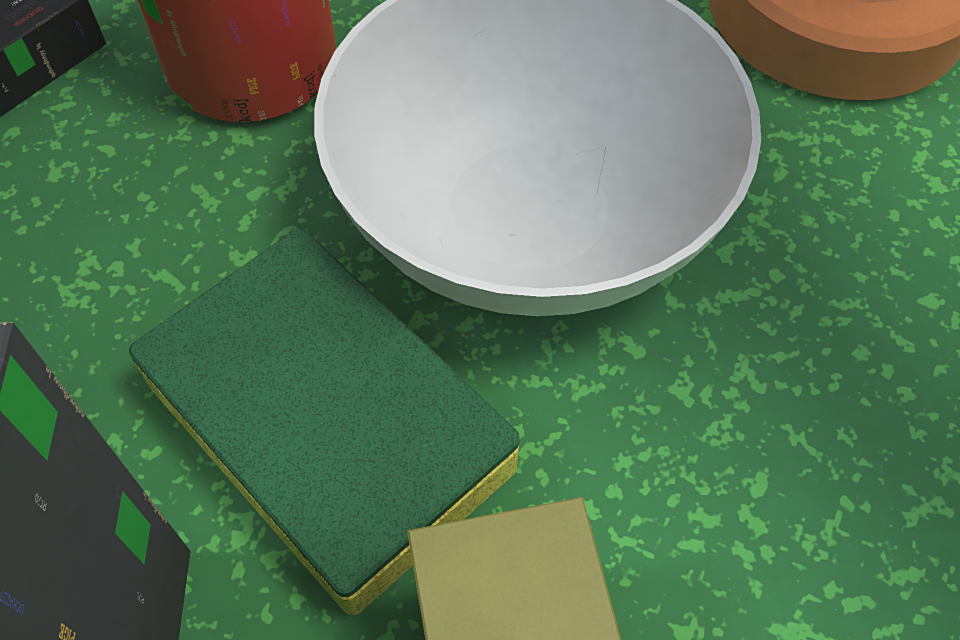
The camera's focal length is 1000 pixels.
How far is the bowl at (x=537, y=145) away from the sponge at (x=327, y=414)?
0.153 m
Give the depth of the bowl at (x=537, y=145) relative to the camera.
0.408 m
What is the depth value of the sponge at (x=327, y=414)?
0.319 m
